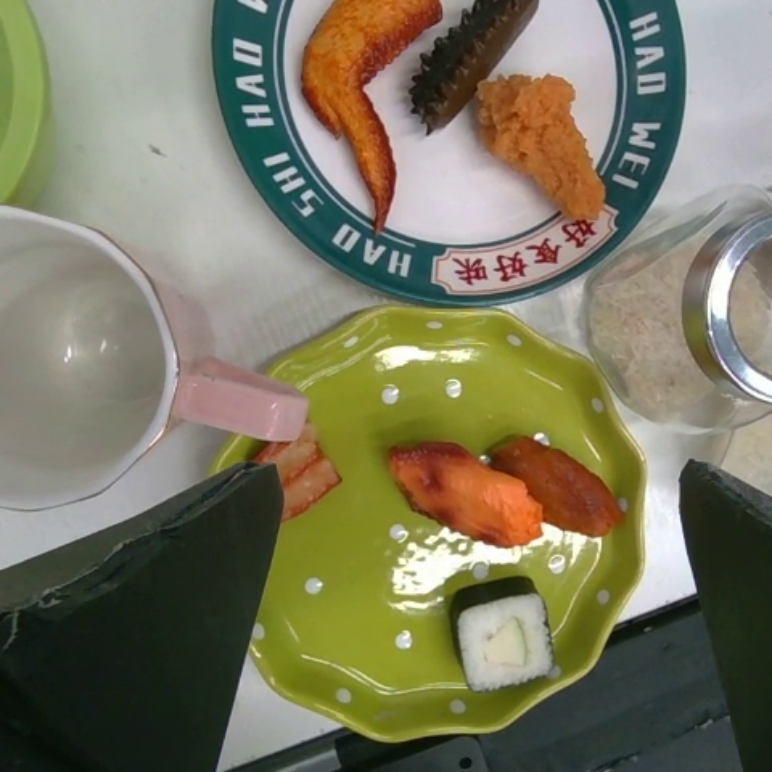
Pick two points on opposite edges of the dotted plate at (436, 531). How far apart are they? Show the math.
Actual size ≈ 16.0 cm
Edge pixels: (294, 517), (646, 538)
Size in pixels = √((646 − 294)² + (538 − 517)²) = 353 px
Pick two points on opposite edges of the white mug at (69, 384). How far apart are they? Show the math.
Actual size ≈ 7.9 cm
Edge pixels: (18, 209), (102, 492)
Size in pixels = √((102 − 18)² + (492 − 209)²) = 295 px
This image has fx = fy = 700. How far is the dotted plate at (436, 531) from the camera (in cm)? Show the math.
Depth = focal length × actual size ÷ size in pixels = 700 × 16.0 ÷ 353 = 31.7 cm
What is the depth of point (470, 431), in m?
0.319
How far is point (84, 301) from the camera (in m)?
0.277
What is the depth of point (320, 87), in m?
0.284
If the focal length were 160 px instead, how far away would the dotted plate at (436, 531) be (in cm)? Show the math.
Depth = focal length × actual size ÷ size in pixels = 160 × 16.0 ÷ 353 = 7.3 cm
